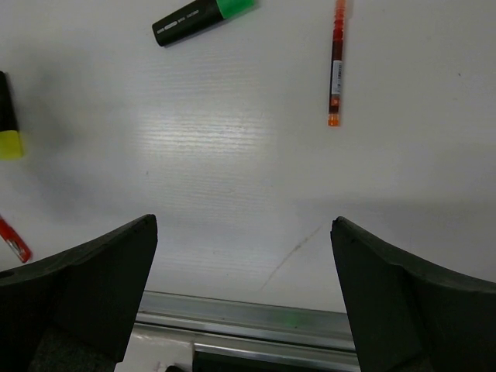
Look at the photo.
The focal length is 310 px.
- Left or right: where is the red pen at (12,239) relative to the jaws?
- Left.
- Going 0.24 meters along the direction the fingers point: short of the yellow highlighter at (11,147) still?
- No.
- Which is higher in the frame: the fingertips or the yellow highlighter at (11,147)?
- The yellow highlighter at (11,147).
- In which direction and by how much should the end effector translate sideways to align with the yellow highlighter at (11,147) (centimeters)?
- Left 28.6 centimeters.
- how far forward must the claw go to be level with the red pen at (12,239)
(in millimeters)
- Approximately 108 millimeters.
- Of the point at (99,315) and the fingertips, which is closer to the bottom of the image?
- The point at (99,315).
